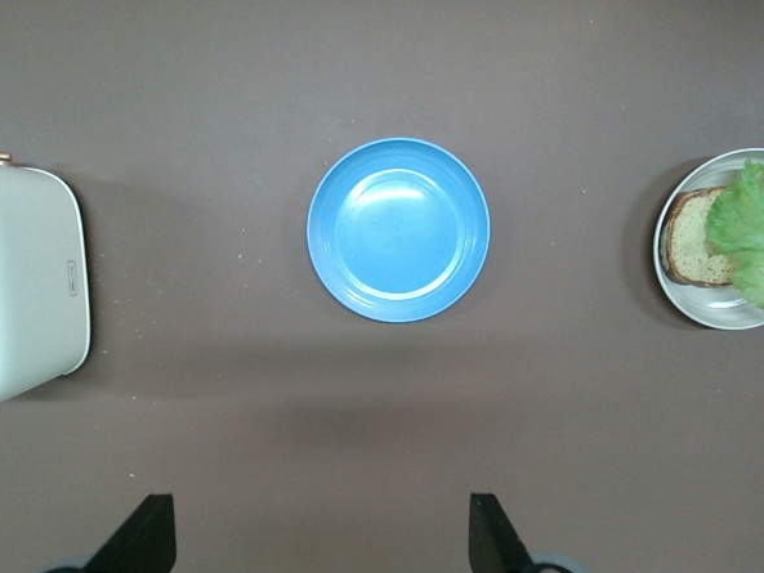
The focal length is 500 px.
**Question:** Turning the photo upside down by spinning it 180 degrees, on which side would the toaster appear, right or left?
**Answer:** right

**Question:** To push the toaster off the farther of the photo's left and right edges, which side of it do I poke, right or left?
**Answer:** left

